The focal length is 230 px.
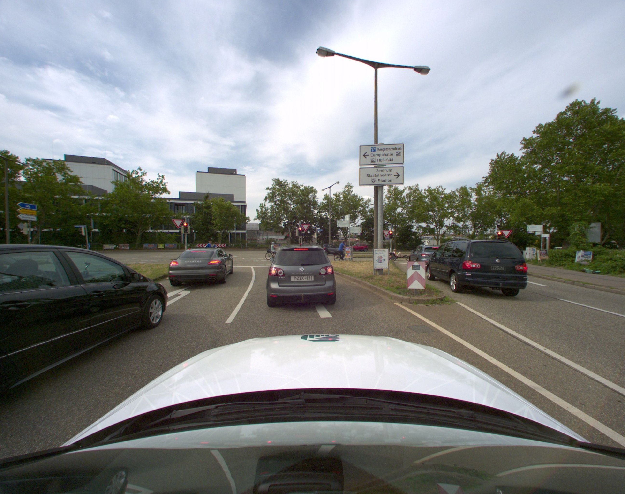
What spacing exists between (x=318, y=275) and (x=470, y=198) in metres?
64.0

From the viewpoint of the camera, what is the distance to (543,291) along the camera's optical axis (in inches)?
315

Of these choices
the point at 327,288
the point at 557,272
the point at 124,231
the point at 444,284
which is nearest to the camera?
the point at 327,288

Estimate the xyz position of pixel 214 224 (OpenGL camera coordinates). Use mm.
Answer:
(-17775, 3974, -42764)

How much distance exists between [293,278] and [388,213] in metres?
48.6

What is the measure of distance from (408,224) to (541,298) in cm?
4961

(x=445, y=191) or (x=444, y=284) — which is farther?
(x=445, y=191)

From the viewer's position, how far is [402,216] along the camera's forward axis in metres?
49.9

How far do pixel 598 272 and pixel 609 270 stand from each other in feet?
1.35

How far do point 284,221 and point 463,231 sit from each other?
4599 cm

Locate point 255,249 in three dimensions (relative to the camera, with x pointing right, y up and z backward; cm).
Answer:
(-1019, -45, -4261)

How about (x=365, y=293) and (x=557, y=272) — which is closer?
(x=365, y=293)

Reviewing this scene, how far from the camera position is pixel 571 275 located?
12280 mm

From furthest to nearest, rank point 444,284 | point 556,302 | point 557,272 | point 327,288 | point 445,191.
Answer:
point 445,191 > point 557,272 > point 444,284 > point 556,302 > point 327,288

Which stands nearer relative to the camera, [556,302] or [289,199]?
[556,302]

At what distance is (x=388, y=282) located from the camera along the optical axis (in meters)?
8.03

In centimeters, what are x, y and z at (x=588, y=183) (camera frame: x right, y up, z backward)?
(3450, 779, -2854)

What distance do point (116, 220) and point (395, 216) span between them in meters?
48.3

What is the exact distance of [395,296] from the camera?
6391 mm

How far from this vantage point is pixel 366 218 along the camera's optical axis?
50008mm

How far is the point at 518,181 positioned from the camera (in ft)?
107

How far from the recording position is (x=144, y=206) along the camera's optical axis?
36341mm

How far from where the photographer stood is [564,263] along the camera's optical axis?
53.9 feet
